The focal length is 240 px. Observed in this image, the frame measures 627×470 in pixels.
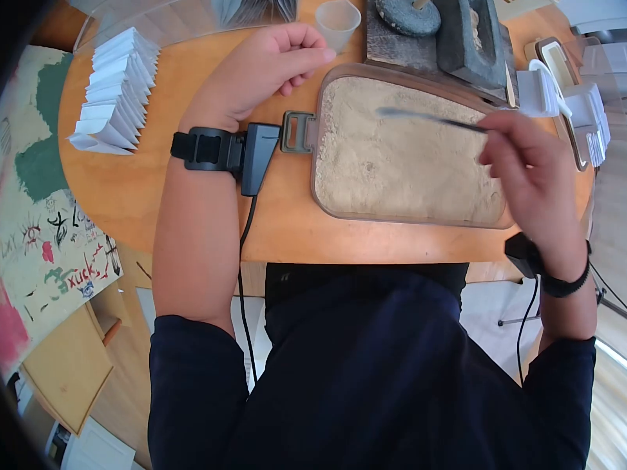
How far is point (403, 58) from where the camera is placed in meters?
0.19

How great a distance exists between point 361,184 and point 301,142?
0.08m

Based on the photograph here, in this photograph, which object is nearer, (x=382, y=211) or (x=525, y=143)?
(x=525, y=143)

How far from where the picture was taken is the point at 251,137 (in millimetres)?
197

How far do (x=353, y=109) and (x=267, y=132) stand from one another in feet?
0.32

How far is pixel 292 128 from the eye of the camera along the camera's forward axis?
0.677 ft

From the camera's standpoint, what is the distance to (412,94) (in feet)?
0.75

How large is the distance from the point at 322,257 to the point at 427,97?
0.757 feet

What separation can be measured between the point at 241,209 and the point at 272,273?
0.19m

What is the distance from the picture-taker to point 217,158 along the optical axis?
7.27 inches

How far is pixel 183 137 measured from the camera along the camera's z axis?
170 mm

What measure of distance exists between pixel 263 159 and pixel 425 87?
203mm

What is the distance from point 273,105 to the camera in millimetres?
231

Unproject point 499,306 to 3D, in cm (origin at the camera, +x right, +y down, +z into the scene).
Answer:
(114.4, 45.6, 112.4)

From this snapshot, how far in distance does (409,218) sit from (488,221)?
0.13 metres

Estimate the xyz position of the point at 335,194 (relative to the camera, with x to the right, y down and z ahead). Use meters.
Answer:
(0.023, -0.043, 0.253)

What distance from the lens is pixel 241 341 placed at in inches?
12.87

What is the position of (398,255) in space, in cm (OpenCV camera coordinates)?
(10.5, 2.5, 28.6)

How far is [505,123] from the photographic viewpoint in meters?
0.12
